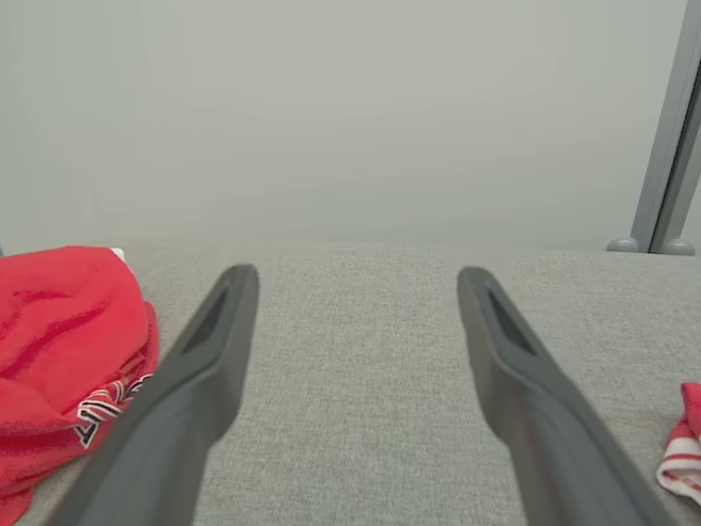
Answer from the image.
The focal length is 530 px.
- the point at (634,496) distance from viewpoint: 2.4 in
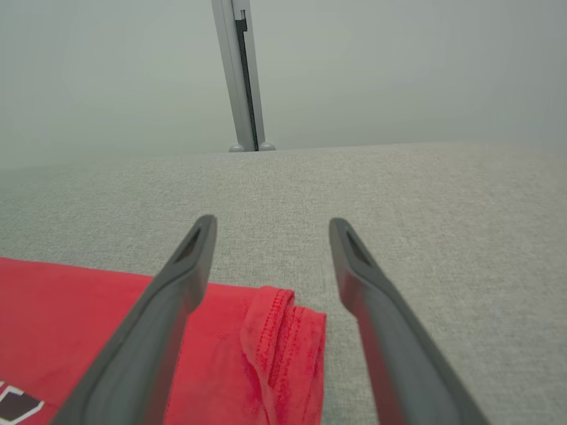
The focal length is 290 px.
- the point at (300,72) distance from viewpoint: 21.8 in
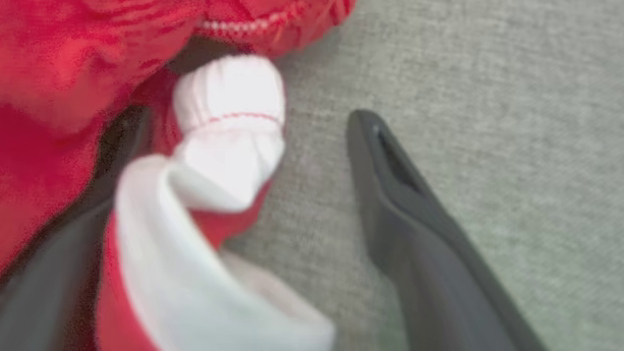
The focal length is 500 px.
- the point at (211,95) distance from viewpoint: 3.4 in
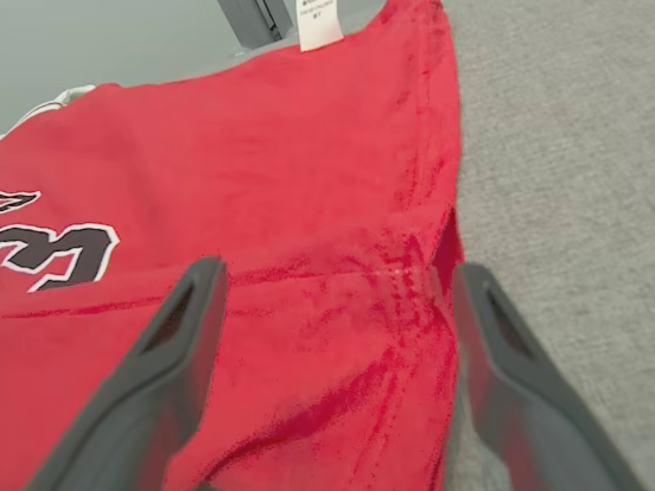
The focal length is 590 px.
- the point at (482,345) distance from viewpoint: 3.4 in
